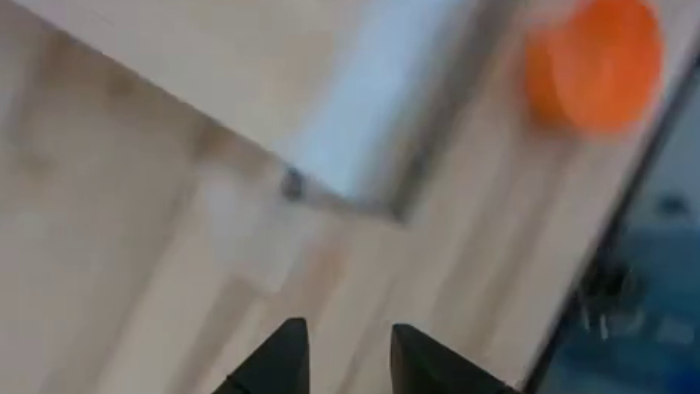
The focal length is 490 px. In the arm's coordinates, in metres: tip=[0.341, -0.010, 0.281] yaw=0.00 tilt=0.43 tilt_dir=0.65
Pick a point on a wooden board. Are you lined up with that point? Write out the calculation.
Wooden board: at (107, 255)
Spot straight below the gripper: (199, 249)
Error right in the image ≈ -0.068 m
Error up in the image ≈ -0.002 m
Image right, in the arm's axes = (cos(yaw), sin(yaw)) = (cos(0.00), sin(0.00)) = (1.000, 0.000)
Image up, in the arm's axes = (-sin(yaw), cos(yaw)) = (0.000, 1.000)
Move = error right · image right + error up · image up = -0.068 · (1.000, 0.000) + (-0.002) · (0.000, 1.000) = (-0.068, -0.002) m
New position = tip + move = (0.341, -0.010) + (-0.068, -0.002) = (0.273, -0.012) m
Length of the move = √((-0.068)² + (-0.002)²) = 0.068 m
Lined up (within 0.02 m)? 0.068 ≥ 0.02, so no
